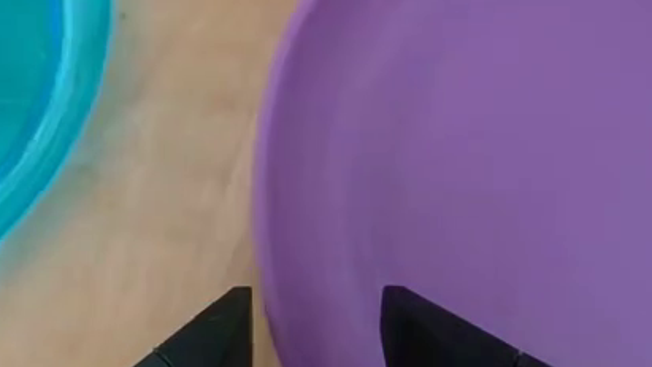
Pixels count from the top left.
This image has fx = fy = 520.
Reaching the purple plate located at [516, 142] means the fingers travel 5.2 cm to the right, 3.2 cm up and 3.1 cm forward.
